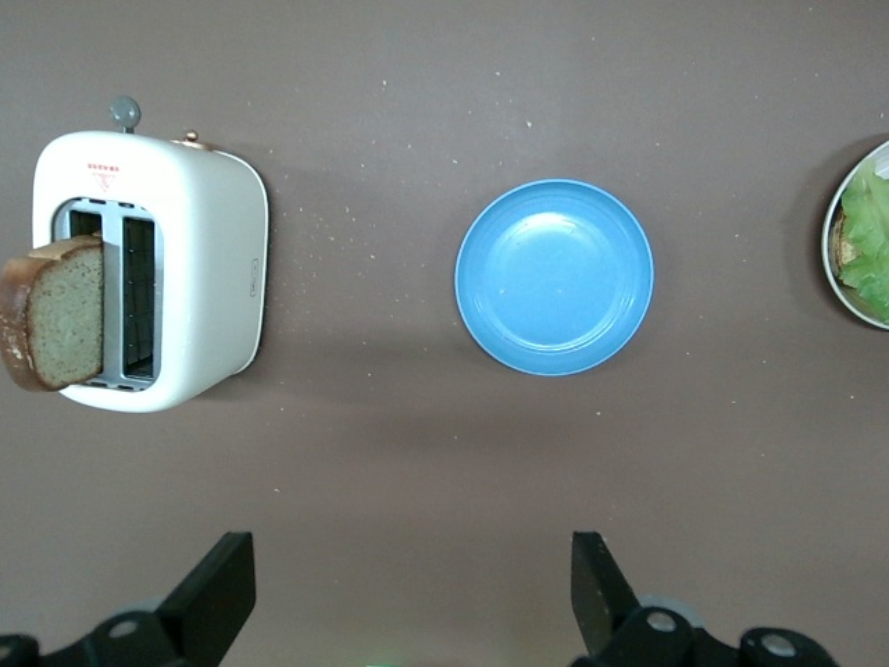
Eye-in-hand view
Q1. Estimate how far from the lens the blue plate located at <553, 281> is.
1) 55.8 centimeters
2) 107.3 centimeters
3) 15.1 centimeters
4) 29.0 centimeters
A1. 1

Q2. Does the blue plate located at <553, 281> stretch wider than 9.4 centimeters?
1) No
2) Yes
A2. 2

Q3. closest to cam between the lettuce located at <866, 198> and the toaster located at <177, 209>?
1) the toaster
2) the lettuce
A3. 1

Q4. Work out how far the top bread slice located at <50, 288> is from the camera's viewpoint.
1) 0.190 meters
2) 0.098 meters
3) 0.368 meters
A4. 3

